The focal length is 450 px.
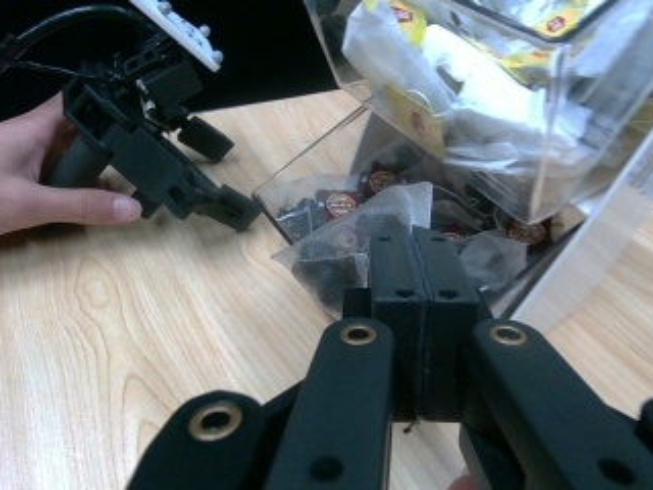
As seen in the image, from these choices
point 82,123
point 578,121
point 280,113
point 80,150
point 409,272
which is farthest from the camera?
point 280,113

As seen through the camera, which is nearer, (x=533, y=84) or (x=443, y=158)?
(x=533, y=84)

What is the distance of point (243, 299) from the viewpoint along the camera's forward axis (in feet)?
0.940

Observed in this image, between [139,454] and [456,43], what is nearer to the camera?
[456,43]

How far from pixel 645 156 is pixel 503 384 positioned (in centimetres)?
14.7

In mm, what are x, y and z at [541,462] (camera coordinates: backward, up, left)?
(-49, -25, -25)

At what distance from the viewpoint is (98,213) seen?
28.7 centimetres

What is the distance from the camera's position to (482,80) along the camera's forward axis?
14.5 centimetres

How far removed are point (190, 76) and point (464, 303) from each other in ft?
0.802

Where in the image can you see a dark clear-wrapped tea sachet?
[339,250]

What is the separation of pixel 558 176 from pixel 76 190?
0.271m

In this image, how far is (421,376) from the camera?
3.29 inches

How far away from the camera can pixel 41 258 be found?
0.985 feet

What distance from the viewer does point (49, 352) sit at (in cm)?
25.2

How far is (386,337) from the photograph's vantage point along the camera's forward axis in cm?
7.2

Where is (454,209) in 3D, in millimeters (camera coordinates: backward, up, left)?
(-202, 17, -59)

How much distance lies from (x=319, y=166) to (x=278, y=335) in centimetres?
10.3

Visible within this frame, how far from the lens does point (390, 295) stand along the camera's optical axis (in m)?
0.082
